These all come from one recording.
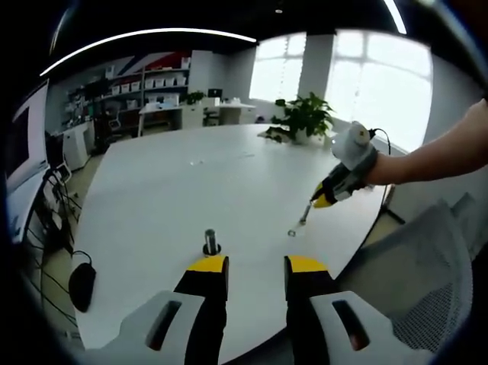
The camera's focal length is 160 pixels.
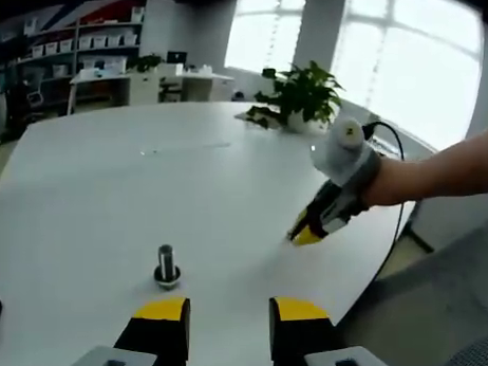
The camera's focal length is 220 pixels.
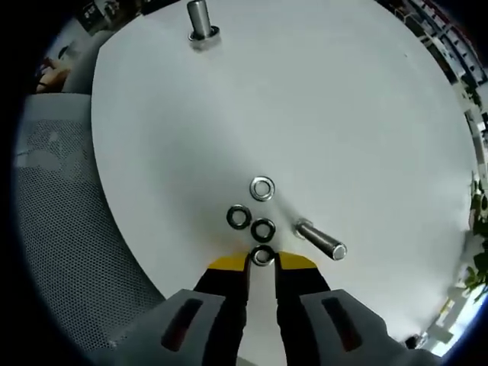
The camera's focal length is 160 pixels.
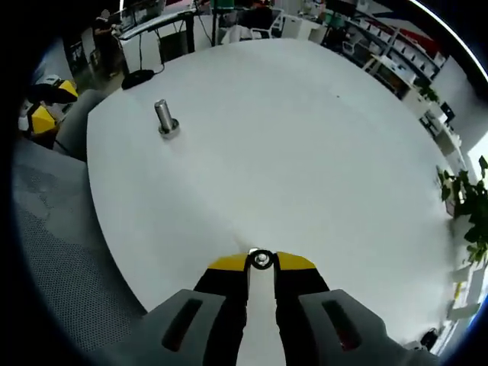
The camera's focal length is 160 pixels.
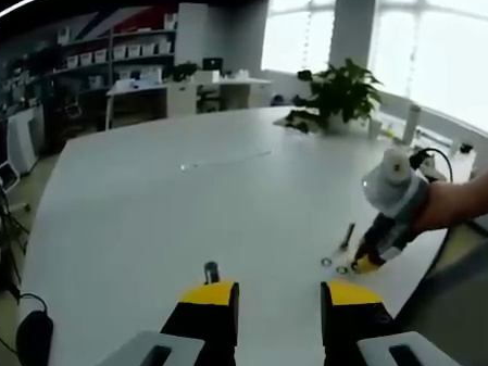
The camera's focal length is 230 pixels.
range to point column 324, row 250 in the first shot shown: 1.1 feet.
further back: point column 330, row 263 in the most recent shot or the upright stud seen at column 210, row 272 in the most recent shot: Point column 330, row 263 in the most recent shot.
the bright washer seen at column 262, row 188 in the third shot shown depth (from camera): 0.4 feet.
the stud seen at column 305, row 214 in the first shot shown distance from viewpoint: 1.2 feet.
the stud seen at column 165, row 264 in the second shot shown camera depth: 0.8 feet.
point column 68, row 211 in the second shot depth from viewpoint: 1.1 feet.
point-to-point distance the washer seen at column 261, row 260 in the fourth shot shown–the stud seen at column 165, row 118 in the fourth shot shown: 0.7 feet.
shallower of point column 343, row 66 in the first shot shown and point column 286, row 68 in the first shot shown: Point column 343, row 66 in the first shot shown.
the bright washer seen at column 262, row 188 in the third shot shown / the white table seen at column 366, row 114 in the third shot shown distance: 0.5 feet.
